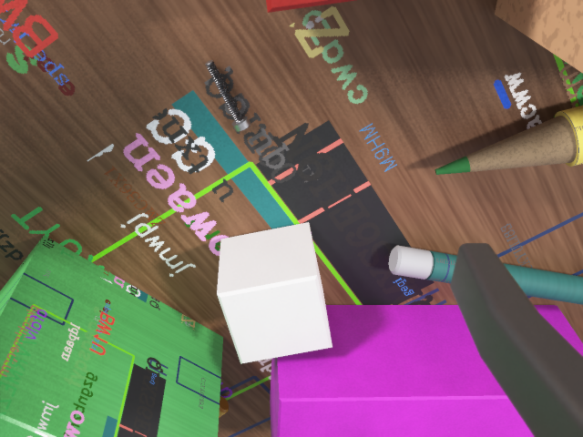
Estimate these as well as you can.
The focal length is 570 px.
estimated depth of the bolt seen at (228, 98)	183 mm
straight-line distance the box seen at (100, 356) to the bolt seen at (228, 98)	95 mm
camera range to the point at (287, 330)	198 mm
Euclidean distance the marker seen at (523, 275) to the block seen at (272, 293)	103 mm
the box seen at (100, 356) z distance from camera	190 mm
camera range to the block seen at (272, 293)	189 mm
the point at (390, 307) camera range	238 mm
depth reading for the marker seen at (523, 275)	224 mm
